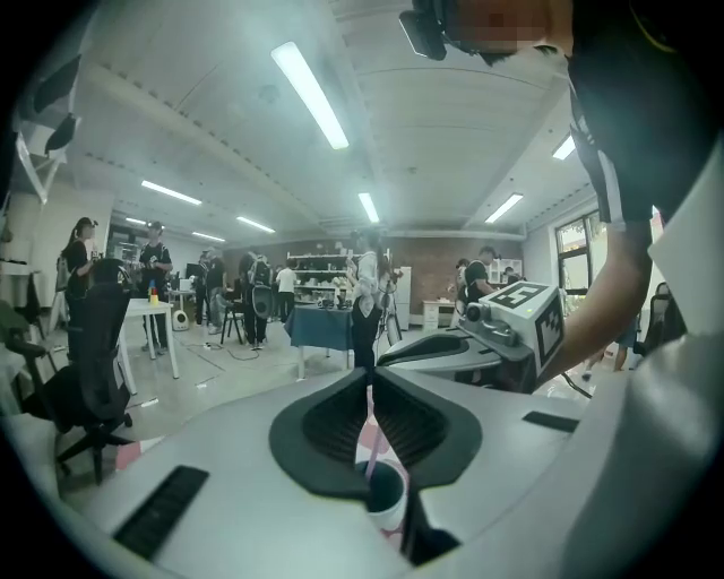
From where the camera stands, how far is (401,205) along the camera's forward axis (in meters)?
3.56

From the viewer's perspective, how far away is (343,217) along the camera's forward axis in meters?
4.24

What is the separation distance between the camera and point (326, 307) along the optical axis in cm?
165.2

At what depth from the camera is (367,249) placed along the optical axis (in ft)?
5.36

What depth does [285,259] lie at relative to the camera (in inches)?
182.46

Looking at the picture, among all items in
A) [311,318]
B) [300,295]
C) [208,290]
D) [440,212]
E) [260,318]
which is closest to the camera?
[311,318]

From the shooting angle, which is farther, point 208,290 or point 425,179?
point 208,290

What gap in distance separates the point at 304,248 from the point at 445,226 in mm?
3852

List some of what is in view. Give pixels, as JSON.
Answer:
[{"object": "straw", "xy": [373, 457]}, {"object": "cup", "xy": [385, 499]}]

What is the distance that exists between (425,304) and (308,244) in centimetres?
353.1

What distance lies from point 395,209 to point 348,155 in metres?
1.95

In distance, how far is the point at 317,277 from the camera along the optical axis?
4537 mm

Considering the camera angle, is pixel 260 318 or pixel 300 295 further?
pixel 300 295

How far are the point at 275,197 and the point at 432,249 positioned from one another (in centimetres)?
381.6

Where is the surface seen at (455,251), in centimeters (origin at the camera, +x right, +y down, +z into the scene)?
(238.0, -94.5, 408.3)

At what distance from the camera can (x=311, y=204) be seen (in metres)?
3.62

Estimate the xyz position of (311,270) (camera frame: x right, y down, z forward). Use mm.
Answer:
(-1423, -466, 4535)

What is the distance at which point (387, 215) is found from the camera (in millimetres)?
3867
